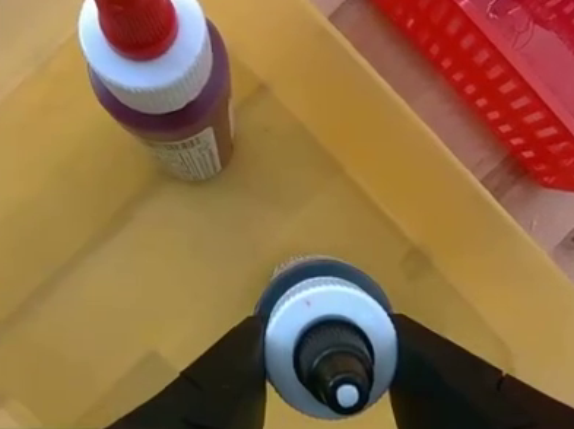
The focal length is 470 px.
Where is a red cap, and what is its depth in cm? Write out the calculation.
Pixel: (133, 3)
Edges: (100, 21), (175, 21)
Size in the image = 175 - 100 = 75 px
Actual size: about 1.4 cm
Depth = focal length * actual size / size in the image = 470 * 1.4 / 75 = 8.8 cm
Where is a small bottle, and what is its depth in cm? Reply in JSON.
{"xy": [154, 48], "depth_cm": 9.4}
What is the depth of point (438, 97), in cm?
20.2
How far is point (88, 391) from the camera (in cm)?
19.1
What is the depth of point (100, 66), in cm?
9.6
